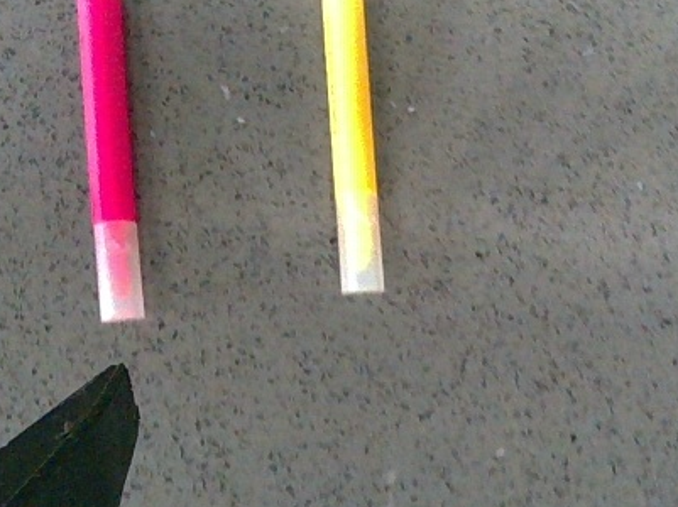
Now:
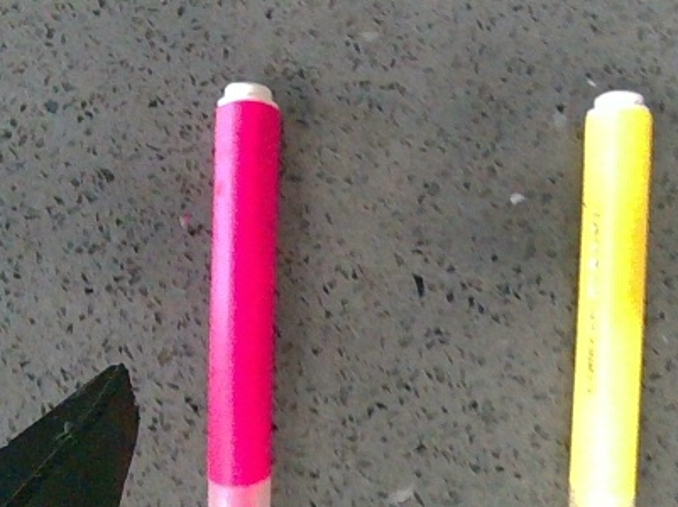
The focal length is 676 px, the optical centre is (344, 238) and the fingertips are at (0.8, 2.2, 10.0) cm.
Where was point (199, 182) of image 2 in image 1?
[73, 47]
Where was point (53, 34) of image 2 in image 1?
out of view
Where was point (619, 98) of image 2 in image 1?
out of view
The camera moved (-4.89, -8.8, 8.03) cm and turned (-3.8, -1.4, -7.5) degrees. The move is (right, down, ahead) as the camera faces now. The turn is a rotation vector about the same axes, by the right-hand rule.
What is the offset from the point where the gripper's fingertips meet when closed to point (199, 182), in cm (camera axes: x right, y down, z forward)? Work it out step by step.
In image 1: (73, 47)
Lens distortion: small
Without the rotation = (73, 47) rotated by (3.8, 1.4, 7.5) degrees = (116, -34)
Shift in y = -34 − 182 = -216 px
Pixels from centre = -34 − 238 = -272 px
Depth = (focal length × move down − pixels from centre × move ahead) / shift = (676 × (-8.8) − (-272) × 8.03) / (-216) = (-5948.8 − (-2184.16)) / (-216) = -3764.64 / (-216) = 17.4 cm
Right of the camera = (x − centre x) × depth / focal length = (199 − 344) × 17.4 / 676 = -3.7 cm
Down from the camera = (y − centre y) × depth / focal length = (182 − 238) × 17.4 / 676 = -1.4 cm
From the fingertips = (right, down, depth) − fingertips = (-3.7, -1.4, 17.4) − (0.8, 2.2, 10.0) = (-4.5, -3.6, 7.4) cm
Is that point where the fingertips would close? no
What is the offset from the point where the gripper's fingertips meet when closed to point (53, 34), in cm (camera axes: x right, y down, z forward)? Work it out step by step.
In image 1: out of view, so can't triangulate
Depth by eye ≈ 17.7 cm
Right of the camera = (x − centre x) × depth / focal length = (53 − 344) × 17.7 / 676 = -7.6 cm
Down from the camera = (y − centre y) × depth / focal length = (34 − 238) × 17.7 / 676 = -5.3 cm
From the fingertips = (right, down, depth) − fingertips = (-7.6, -5.3, 17.7) − (0.8, 2.2, 10.0) = (-8.4, -7.5, 7.7) cm
Is that point where the fingertips would close? no
